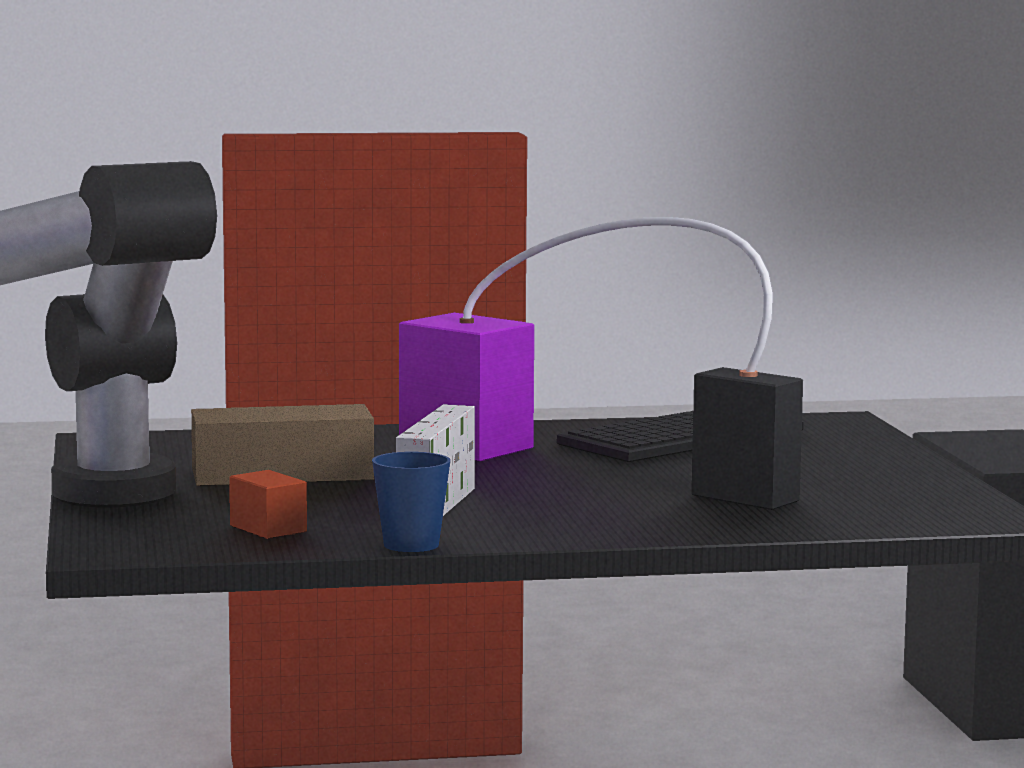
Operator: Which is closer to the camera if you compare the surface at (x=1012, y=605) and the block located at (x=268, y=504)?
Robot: block located at (x=268, y=504)
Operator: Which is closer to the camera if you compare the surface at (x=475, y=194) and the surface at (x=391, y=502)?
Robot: surface at (x=391, y=502)
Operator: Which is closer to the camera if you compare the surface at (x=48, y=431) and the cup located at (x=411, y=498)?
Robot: cup located at (x=411, y=498)
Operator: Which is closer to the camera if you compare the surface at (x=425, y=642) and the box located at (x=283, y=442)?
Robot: box located at (x=283, y=442)
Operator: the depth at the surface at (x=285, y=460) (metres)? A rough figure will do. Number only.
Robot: 2.7
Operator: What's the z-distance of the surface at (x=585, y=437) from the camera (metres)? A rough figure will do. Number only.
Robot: 2.9
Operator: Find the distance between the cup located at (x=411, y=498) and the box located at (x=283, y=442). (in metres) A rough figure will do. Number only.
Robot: 0.4
